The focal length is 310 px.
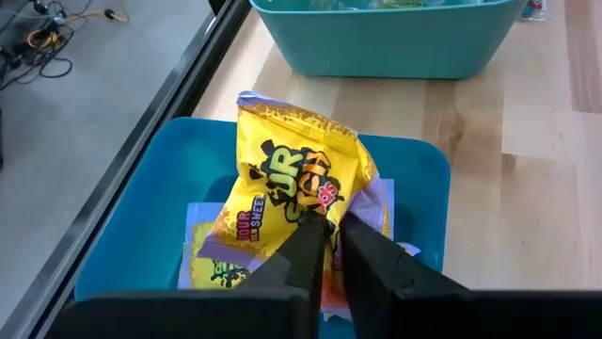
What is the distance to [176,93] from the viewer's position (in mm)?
295

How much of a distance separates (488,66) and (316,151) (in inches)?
8.93

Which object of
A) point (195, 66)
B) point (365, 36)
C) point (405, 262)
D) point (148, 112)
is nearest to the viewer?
point (405, 262)

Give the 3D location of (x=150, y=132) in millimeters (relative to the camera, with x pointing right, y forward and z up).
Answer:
(-138, 275, 36)

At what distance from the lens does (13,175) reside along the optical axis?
1.614 metres

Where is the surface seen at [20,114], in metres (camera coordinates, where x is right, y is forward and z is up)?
(-1.744, 1.856, 0.357)

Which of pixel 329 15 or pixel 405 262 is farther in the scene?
pixel 329 15

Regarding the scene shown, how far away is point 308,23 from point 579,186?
0.695 ft

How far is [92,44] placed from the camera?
2.047 m

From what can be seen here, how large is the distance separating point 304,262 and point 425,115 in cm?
21.1

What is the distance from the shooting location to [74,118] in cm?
173.0

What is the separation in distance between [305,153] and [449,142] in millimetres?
167

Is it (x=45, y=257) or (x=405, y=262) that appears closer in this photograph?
(x=405, y=262)

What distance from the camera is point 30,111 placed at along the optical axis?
1.850 meters

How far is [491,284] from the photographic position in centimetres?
18.0

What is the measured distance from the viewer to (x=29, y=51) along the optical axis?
215.4 cm

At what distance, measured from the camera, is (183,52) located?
1.794 meters

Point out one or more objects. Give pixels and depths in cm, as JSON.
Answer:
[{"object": "yellow candy packet", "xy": [293, 174], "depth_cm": 10.2}]
